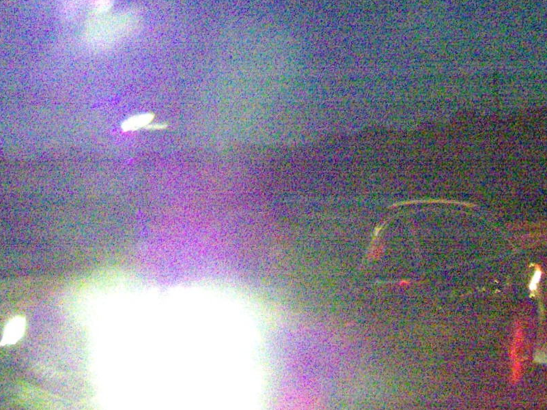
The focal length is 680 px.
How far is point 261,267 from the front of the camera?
5.54 meters

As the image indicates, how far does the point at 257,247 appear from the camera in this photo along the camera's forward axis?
16.8ft

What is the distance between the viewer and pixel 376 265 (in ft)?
16.9

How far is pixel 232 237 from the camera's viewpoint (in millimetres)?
5236

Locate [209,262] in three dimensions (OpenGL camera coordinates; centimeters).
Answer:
(-45, -38, -462)

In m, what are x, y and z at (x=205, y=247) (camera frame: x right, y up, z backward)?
(-0.53, -0.31, -5.09)

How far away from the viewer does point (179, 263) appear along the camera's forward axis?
184 inches

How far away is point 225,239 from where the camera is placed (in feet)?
16.8

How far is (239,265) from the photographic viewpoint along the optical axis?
459 centimetres

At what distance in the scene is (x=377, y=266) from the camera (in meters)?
4.65

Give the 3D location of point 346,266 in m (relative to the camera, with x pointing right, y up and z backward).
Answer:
(0.48, -0.41, -4.98)

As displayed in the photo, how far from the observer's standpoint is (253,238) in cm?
481
